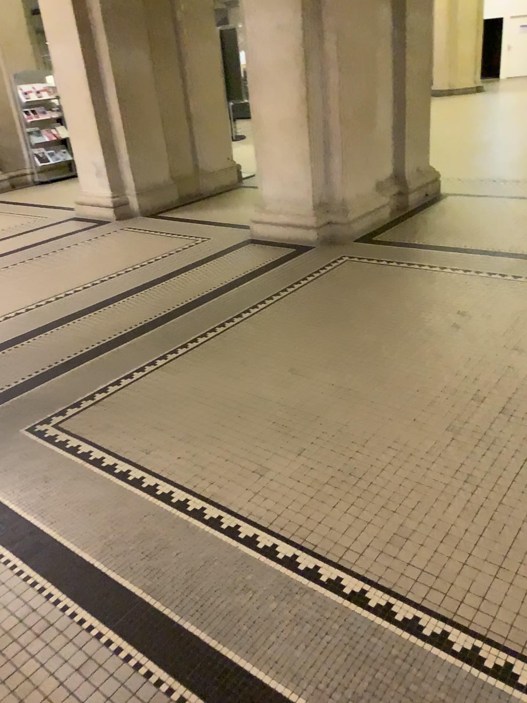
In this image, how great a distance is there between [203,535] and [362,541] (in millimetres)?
511

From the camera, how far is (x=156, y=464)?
2270 mm

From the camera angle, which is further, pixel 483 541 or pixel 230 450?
pixel 230 450

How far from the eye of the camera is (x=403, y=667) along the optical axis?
56.2 inches

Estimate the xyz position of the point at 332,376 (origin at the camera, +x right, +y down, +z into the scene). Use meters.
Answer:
(0.33, 0.15, 2.77)

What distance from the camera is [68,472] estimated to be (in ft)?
7.46

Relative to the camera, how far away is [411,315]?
3.31 m

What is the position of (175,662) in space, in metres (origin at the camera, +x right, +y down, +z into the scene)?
(-0.22, 0.82, 1.50)

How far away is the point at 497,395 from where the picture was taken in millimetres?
2469

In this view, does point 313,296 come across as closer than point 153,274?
Yes

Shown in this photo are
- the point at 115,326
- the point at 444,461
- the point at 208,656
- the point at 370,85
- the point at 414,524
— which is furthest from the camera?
the point at 370,85

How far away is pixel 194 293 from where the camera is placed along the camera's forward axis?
3990mm

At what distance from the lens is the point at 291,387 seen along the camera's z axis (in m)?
2.72

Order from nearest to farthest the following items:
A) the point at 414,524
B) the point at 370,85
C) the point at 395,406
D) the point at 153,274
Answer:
the point at 414,524 → the point at 395,406 → the point at 153,274 → the point at 370,85

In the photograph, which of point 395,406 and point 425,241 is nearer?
point 395,406

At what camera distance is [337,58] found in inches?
176

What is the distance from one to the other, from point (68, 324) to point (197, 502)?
2.05 meters

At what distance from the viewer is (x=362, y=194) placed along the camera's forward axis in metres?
4.96

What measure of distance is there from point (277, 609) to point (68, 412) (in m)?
1.49

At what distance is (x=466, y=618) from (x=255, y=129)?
13.8 ft

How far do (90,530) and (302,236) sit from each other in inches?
131

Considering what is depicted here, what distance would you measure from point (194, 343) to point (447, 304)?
1486 mm

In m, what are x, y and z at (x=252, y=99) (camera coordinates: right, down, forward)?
(-0.08, -1.99, 4.73)
